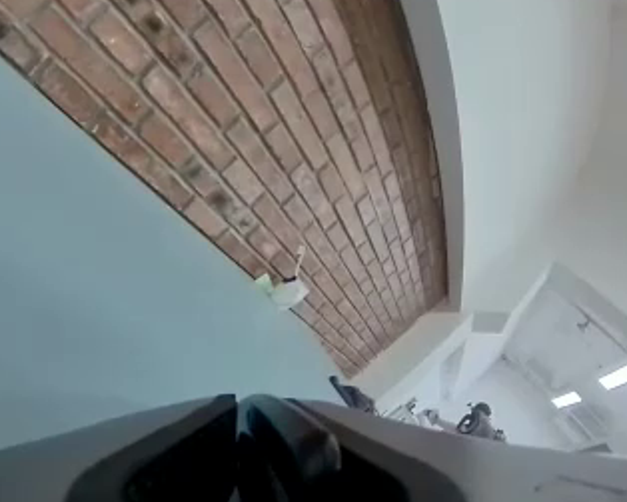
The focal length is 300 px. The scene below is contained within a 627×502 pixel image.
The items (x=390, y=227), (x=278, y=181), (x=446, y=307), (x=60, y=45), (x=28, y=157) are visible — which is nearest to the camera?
(x=28, y=157)

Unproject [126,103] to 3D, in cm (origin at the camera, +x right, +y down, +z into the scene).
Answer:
(-30.5, -25.6, 41.8)

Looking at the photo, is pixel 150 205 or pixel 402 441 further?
pixel 150 205

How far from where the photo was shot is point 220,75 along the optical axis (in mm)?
489

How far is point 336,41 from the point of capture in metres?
0.580

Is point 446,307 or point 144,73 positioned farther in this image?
point 446,307

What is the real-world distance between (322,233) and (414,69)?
518 millimetres

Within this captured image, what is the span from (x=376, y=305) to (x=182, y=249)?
106.0 centimetres

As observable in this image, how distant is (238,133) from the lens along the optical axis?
1.884 ft

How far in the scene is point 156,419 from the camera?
0.252 ft

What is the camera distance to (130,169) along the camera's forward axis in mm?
481

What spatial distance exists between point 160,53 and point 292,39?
258 mm

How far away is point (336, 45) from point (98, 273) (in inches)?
25.07

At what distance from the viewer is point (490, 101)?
2.500 feet

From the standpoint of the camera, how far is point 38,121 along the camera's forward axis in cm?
27.5

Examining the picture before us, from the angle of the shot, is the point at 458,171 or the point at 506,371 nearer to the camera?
the point at 458,171

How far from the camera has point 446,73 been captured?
64.4 centimetres

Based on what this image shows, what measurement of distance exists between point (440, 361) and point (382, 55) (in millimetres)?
1849

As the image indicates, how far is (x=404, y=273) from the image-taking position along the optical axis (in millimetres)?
1353

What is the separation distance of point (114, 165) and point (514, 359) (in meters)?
5.003

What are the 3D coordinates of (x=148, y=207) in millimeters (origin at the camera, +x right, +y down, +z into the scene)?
(-273, -76, 454)

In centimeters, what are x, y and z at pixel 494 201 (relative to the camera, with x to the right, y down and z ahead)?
(69.8, -19.0, 111.2)

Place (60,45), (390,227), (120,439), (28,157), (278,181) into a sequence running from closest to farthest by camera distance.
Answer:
(120,439)
(28,157)
(60,45)
(278,181)
(390,227)
